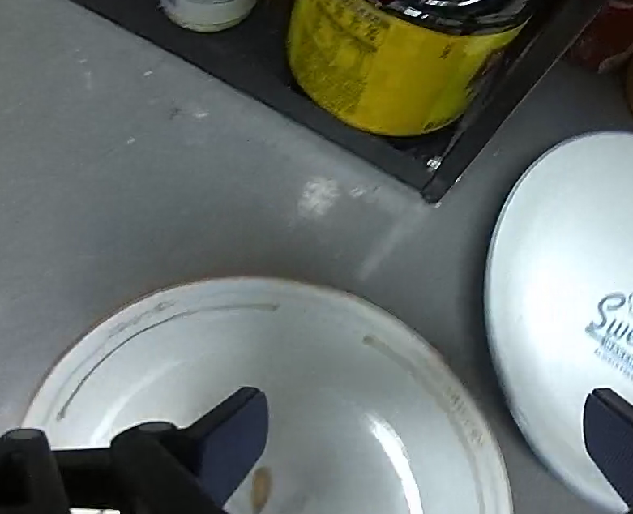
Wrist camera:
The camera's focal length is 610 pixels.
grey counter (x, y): (x=29, y=167)
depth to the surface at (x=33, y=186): 265 millimetres.
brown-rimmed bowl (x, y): (x=305, y=378)
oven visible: No.
